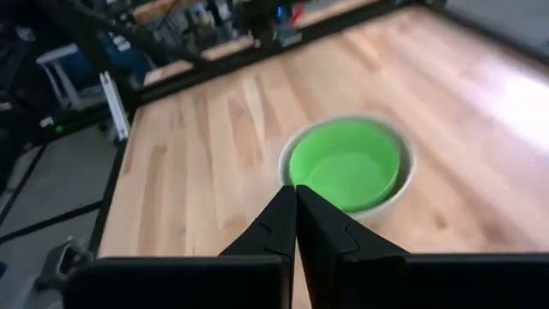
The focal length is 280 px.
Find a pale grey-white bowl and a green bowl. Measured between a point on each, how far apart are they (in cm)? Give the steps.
Pale grey-white bowl: at (371, 215), depth ≈ 30.9 cm
Green bowl: at (346, 154), depth ≈ 36.8 cm
Gap across the image ≈ 6.7 cm
Depth gap = 36.8 - 30.9 = 5.9 cm
Straight-line distance = √(gap across the image² + depth gap²) = √(6.7² + 5.9²) = 8.9 cm
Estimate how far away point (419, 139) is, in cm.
38.9
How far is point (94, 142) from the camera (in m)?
2.384
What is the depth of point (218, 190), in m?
0.430
